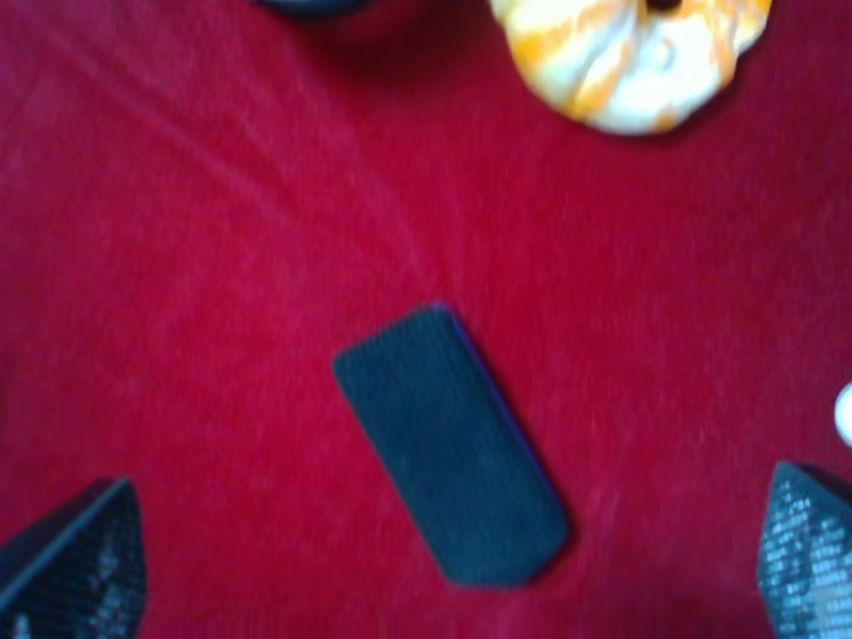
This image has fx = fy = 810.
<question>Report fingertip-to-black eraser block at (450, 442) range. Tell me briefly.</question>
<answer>Approximately 199 millimetres.</answer>
